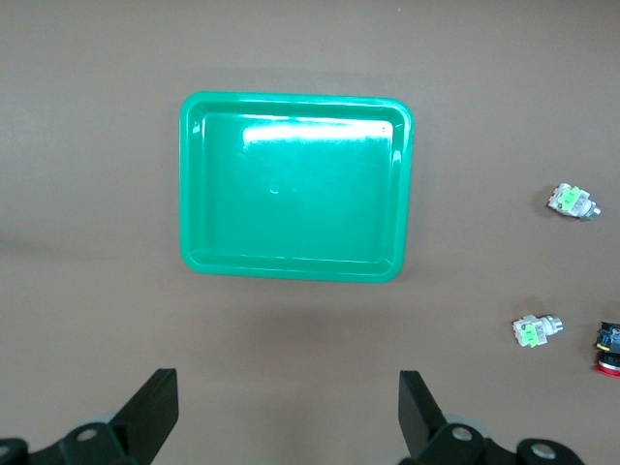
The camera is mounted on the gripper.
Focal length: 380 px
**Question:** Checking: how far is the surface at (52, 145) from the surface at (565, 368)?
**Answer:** 87.6 cm

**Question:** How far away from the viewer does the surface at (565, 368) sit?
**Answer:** 59.1 cm

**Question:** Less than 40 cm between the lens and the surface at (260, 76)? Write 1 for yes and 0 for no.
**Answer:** 0

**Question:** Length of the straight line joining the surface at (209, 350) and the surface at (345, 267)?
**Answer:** 26.2 cm

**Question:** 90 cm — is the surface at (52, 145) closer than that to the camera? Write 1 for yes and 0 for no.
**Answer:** 1

